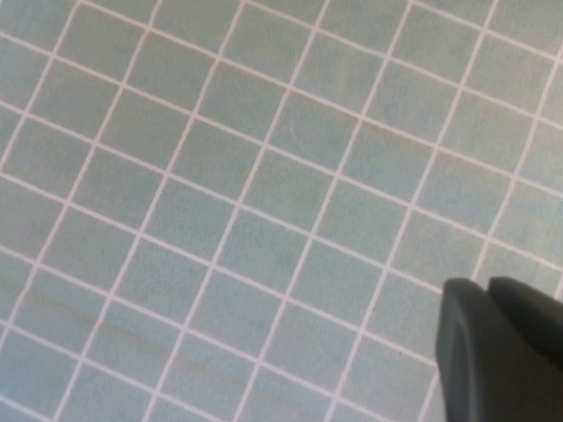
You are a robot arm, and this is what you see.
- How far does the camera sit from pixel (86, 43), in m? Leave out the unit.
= 0.347
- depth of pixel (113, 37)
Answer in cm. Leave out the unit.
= 34.8
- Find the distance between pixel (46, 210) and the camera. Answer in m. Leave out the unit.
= 0.333
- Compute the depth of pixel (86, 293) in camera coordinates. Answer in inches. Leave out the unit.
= 12.8
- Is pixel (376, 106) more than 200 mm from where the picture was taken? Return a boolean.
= True
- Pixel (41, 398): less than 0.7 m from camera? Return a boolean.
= True
